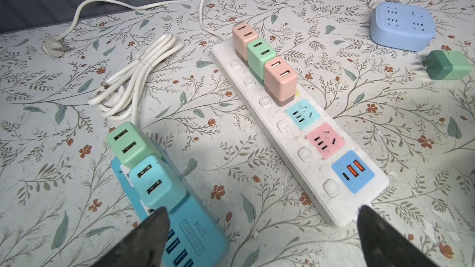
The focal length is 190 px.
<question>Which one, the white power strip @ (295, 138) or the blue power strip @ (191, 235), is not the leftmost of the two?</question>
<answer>The white power strip.</answer>
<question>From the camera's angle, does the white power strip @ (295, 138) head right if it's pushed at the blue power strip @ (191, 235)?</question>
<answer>No.</answer>
